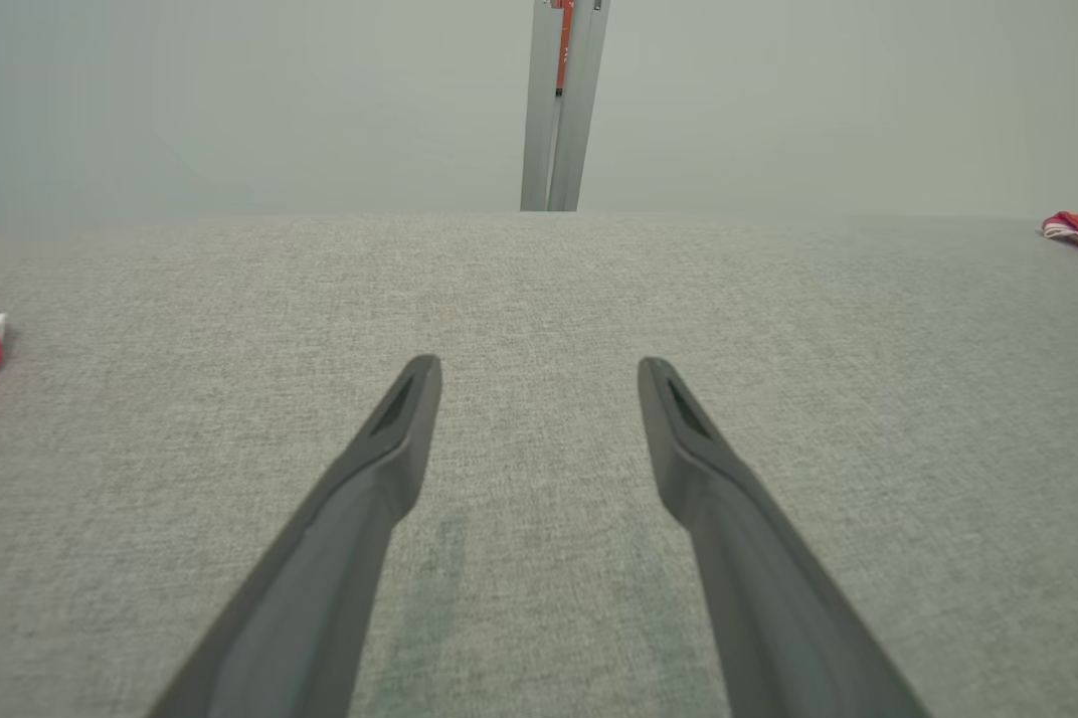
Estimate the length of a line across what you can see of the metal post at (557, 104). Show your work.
Physical size ≈ 7.6 cm
Edge pixels: (526, 102), (592, 107)
Size in the image = √((592 − 526)² + (107 − 102)²) = 66 px
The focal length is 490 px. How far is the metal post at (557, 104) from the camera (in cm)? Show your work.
Depth = focal length × physical size / size in the image = 490 × 7.6 / 66 = 56.4 cm
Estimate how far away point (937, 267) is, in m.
0.283
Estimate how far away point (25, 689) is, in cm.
9.2
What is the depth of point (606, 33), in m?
0.518
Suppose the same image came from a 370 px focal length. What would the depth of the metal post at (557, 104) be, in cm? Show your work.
Depth = focal length × physical size / size in the image = 370 × 7.6 / 66 = 42.6 cm
